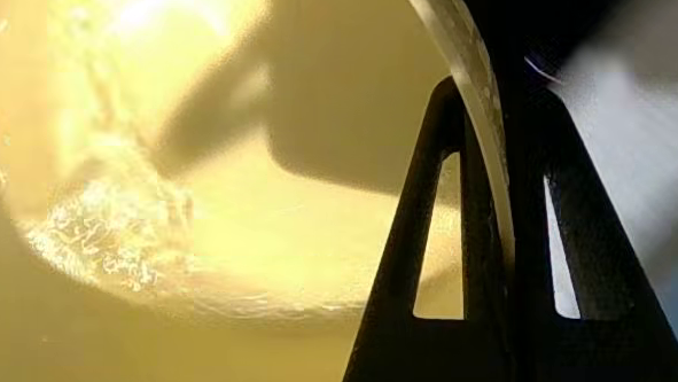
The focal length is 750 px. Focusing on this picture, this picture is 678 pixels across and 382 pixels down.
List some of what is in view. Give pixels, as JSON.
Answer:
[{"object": "pale-yellow bowl", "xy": [60, 141]}]

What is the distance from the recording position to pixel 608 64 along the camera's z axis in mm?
165

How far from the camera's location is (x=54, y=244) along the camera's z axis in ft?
0.593

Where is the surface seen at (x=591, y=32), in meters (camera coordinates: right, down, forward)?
(0.057, -0.036, 0.163)

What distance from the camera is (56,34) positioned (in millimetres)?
166

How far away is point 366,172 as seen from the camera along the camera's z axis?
0.162 m

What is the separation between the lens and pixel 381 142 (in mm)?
159

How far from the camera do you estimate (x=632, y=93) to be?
0.166 meters

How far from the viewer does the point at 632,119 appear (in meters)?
0.168

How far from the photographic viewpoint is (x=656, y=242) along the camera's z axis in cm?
17.7

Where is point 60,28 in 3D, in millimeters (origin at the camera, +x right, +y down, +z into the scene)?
(-60, -35, 165)
